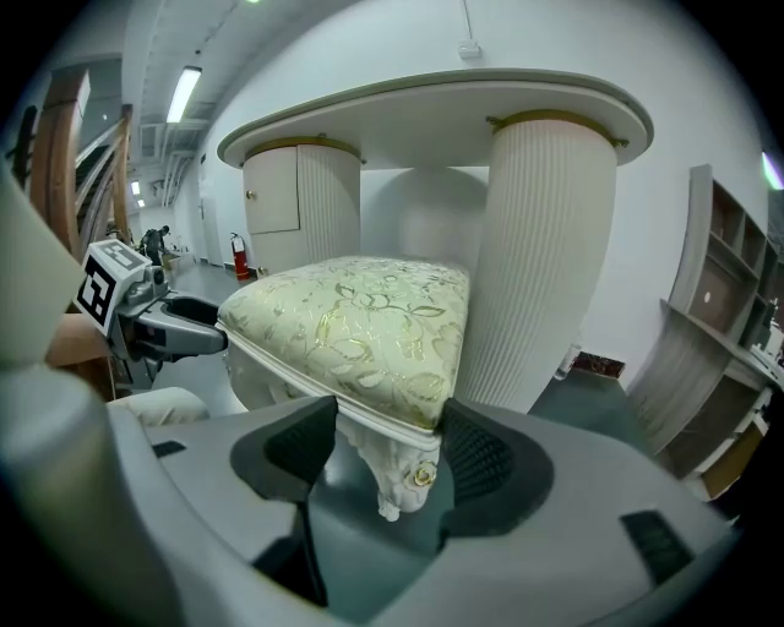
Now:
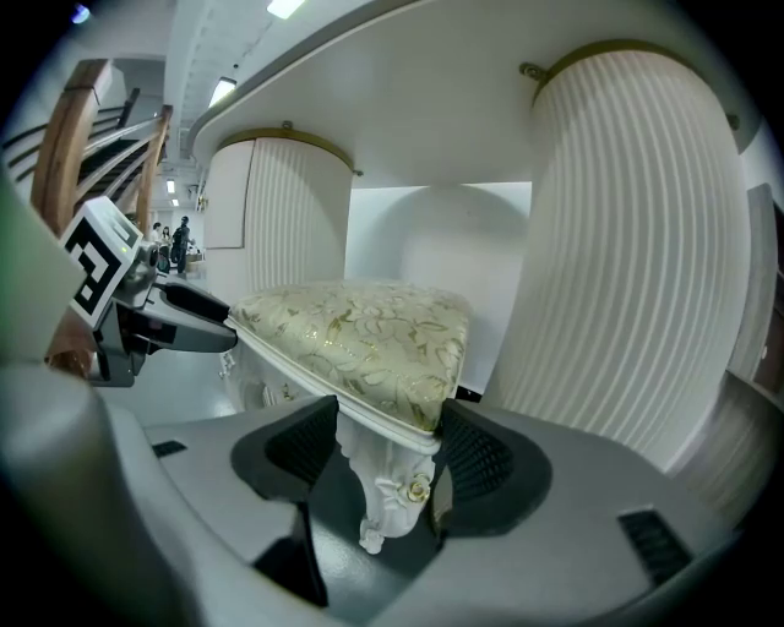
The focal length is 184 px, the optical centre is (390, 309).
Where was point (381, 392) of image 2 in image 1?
moved
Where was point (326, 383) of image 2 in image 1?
moved
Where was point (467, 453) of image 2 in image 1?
on the gripper
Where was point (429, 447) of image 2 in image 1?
on the gripper
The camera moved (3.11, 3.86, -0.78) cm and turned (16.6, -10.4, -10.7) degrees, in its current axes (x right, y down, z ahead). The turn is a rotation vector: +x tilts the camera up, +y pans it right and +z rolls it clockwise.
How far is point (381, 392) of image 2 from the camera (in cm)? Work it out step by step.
Match in image 1: it moved, so can't triangulate
Depth ≈ 9.3 cm
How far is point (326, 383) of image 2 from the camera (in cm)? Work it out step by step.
Match in image 1: it moved, so can't triangulate
Depth ≈ 10.2 cm
